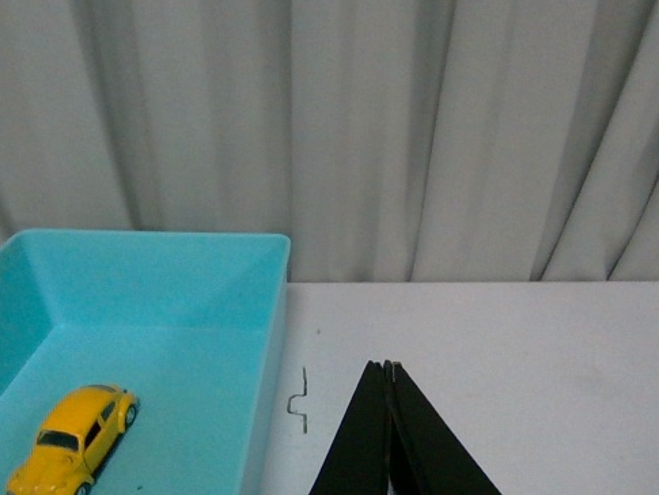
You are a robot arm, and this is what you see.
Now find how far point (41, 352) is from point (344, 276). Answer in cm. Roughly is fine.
30 cm
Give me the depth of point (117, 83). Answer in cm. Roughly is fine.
47 cm
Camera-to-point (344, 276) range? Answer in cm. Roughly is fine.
58 cm
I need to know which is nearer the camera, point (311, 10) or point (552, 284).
point (311, 10)
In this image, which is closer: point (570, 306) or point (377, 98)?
point (377, 98)
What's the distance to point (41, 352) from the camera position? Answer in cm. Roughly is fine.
48 cm
